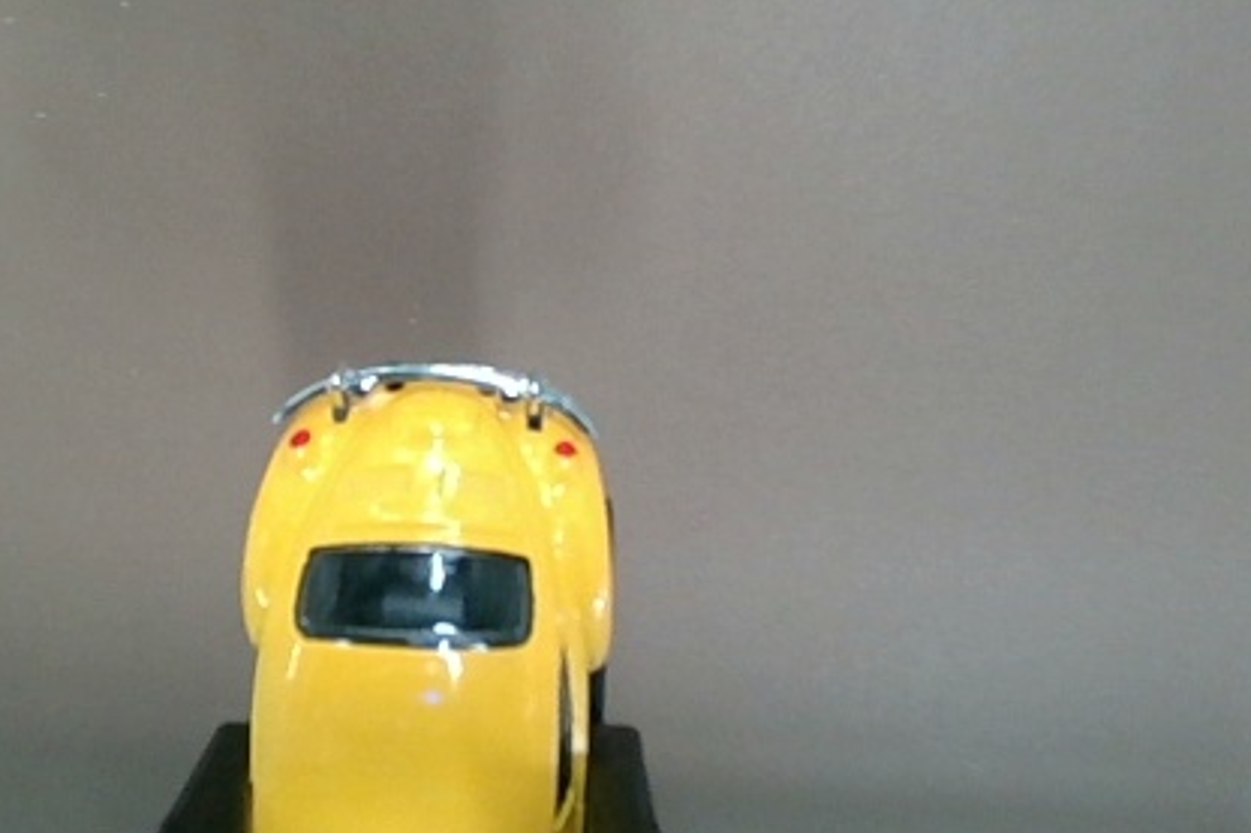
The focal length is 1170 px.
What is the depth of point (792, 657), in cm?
28.2
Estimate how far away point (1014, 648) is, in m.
0.274
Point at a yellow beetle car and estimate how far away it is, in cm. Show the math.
Pixel: (425, 569)
Endpoints: (253, 725), (586, 727)
Apparent span = sqrt((586 - 253)^2 + (727 - 725)^2) = 333 px
True span ≈ 3.9 cm
Distance from the camera = focal length * true span / apparent span = 1170 * 3.9 / 333 = 13.7 cm
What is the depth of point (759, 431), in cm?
27.8
